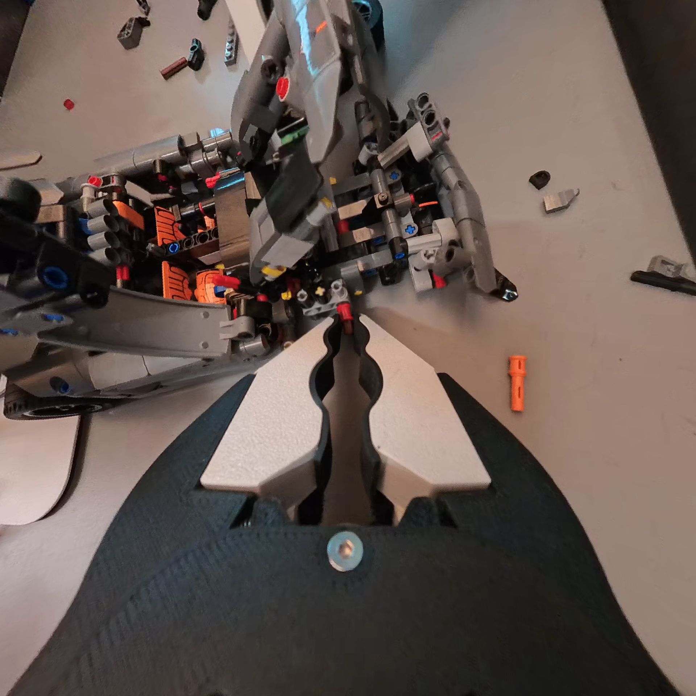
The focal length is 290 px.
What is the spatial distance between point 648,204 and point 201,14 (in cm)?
35.4

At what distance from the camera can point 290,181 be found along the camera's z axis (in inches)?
3.63

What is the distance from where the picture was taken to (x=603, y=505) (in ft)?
0.383

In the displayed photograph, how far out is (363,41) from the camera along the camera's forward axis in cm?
10.0

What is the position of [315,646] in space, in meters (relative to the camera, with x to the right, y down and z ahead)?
(-0.004, 0.041, 0.040)

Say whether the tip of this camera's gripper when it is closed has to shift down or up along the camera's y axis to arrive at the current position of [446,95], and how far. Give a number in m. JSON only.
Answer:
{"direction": "up", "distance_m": 0.138}

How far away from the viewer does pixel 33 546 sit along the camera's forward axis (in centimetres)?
16.8

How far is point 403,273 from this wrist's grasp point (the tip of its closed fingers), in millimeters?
39

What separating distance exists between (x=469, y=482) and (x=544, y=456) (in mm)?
86

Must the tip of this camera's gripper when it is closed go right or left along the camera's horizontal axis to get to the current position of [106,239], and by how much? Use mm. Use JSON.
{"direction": "left", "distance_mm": 100}

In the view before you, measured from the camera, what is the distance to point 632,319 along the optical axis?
129mm

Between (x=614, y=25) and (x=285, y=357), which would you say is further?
(x=614, y=25)

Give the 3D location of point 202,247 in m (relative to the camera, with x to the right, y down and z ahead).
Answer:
(-0.070, -0.048, 0.141)

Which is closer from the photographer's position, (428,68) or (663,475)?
(663,475)

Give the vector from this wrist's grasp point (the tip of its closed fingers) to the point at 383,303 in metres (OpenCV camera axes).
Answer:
(0.019, -0.008, 0.005)

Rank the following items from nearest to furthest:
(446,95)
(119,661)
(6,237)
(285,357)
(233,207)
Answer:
(119,661) < (6,237) < (285,357) < (233,207) < (446,95)

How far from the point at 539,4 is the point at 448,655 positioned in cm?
30.3

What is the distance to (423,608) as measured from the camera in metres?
0.043

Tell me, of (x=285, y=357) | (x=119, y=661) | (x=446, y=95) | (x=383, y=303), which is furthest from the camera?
(x=446, y=95)

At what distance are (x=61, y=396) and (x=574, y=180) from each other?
268 millimetres

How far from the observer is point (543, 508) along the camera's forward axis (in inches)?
2.31

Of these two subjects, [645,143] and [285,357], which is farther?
[645,143]

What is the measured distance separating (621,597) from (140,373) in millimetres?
209

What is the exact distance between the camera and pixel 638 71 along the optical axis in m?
0.149

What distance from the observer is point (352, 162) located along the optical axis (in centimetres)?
16.2

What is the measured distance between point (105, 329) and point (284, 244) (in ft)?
0.217

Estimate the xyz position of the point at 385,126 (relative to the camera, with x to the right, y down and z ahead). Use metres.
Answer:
(0.016, -0.095, 0.125)
